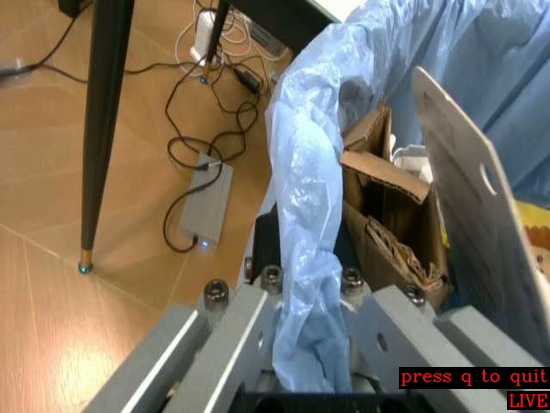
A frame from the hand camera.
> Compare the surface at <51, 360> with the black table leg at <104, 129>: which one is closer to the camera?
The black table leg at <104, 129> sits closer.
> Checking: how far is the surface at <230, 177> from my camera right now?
104.4 centimeters.
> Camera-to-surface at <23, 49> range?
Close to 94.9 centimeters.
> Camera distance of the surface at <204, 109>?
Its depth is about 117.9 centimeters.
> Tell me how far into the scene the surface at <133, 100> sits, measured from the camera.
Maybe 104.9 centimeters.
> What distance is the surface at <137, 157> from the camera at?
Estimated at 95.8 centimeters.
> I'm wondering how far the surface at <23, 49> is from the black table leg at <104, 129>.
Somewhere around 80.2 centimeters.
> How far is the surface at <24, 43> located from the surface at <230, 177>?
Estimated: 77.8 centimeters.
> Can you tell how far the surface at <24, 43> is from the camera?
Roughly 95.7 centimeters from the viewpoint.
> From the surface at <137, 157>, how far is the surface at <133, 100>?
It comes to 20.4 centimeters.
